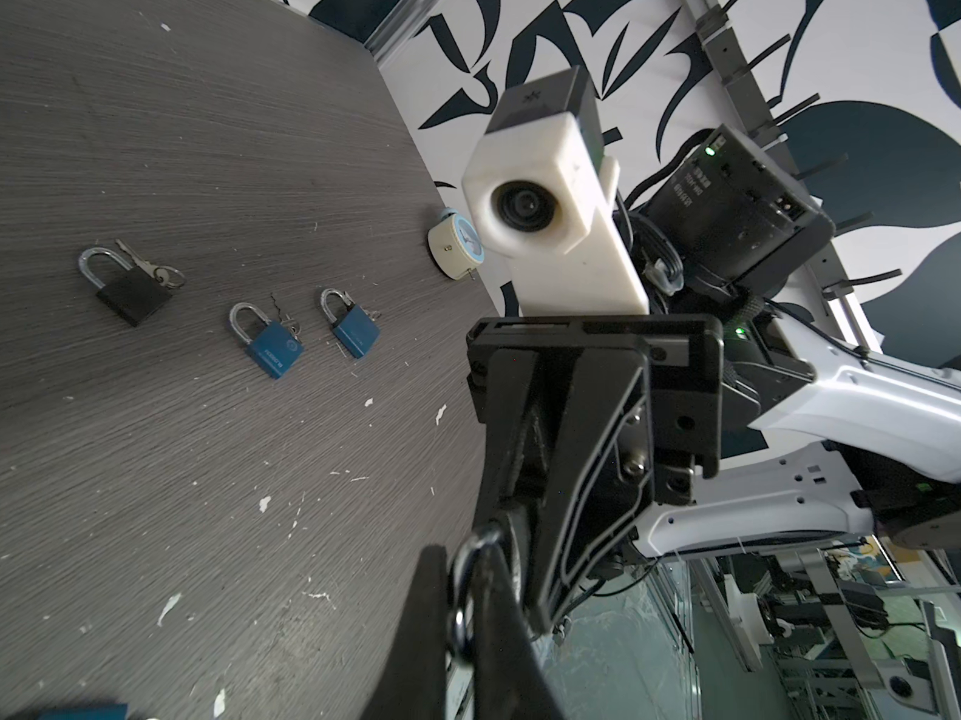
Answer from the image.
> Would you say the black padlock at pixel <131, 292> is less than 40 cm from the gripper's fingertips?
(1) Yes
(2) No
(1) Yes
